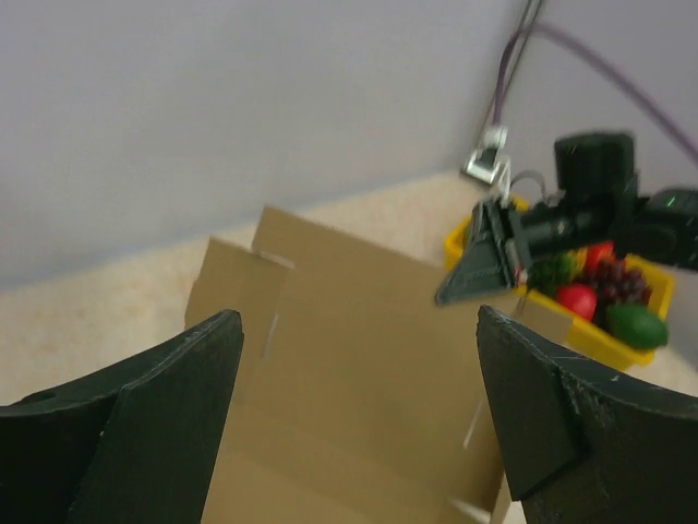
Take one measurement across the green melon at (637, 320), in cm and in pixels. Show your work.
True span: about 6.7 cm
Edge pixels: (637, 305), (637, 348)
Apparent span = 348 - 305 = 43 px
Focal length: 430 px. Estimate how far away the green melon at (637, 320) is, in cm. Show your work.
Depth = focal length * true span / apparent span = 430 * 6.7 / 43 = 67.0 cm
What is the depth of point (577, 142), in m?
0.413
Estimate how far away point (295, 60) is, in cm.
66.4
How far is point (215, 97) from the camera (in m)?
0.637
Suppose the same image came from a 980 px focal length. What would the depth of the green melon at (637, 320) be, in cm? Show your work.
Depth = focal length * true span / apparent span = 980 * 6.7 / 43 = 152.7 cm
